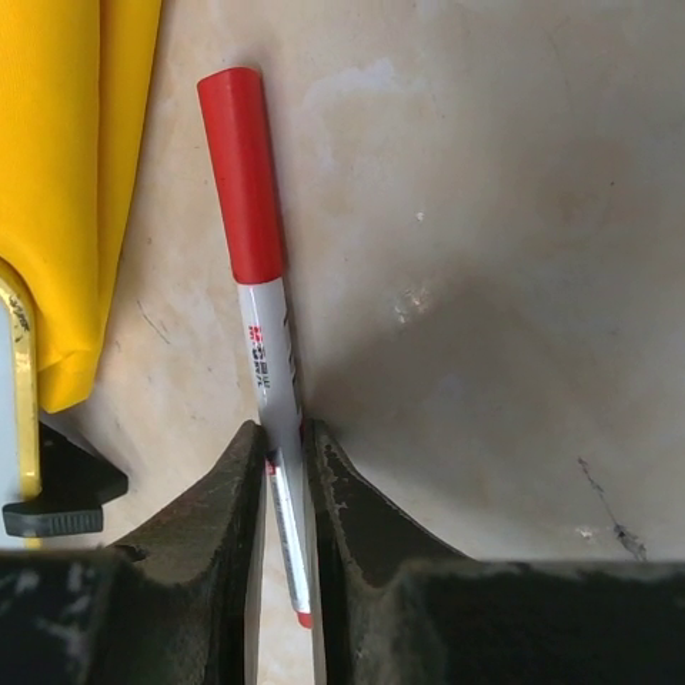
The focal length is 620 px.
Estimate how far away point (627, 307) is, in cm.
9.7
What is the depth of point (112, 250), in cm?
15.7
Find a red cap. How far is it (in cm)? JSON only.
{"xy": [231, 89], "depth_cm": 11.6}
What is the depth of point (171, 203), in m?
0.151
